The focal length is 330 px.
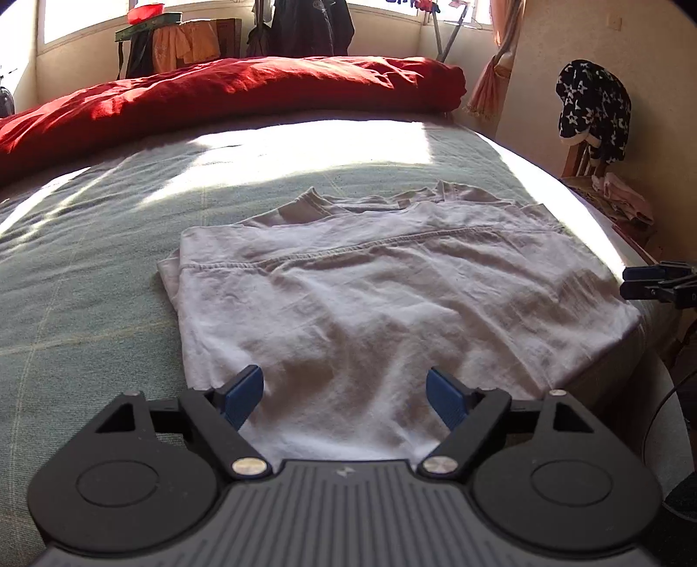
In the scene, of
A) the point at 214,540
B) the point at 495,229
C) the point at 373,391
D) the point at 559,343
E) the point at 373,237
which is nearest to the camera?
the point at 214,540

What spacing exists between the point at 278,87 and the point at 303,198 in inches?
19.60

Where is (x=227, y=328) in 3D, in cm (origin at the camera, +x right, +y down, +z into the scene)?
(-7.9, 2.3, 20.8)

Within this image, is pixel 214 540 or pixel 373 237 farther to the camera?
pixel 373 237

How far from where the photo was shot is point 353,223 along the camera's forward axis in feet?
1.051

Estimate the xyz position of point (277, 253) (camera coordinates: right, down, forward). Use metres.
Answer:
(-0.058, -0.035, 0.276)

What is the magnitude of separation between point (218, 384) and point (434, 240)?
0.767 ft

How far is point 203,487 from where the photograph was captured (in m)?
0.050

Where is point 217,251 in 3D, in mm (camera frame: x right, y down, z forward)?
(-110, -37, 264)

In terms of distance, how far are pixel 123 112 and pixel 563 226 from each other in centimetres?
88.1

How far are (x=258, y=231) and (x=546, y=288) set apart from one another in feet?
0.949

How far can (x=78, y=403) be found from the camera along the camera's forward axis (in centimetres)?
14.9

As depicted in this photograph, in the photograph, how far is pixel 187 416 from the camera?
80 mm

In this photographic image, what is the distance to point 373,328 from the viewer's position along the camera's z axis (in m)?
0.225

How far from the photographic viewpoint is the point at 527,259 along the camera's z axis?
314 mm

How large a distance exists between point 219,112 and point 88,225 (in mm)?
449

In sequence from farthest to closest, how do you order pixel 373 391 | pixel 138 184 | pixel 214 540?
pixel 138 184, pixel 373 391, pixel 214 540

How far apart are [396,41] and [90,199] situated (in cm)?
276.9

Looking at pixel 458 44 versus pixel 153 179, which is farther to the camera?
pixel 458 44

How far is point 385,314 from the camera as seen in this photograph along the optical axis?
9.27 inches

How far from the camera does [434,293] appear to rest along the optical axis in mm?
257

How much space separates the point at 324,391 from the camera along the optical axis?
187mm

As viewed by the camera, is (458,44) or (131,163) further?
(458,44)
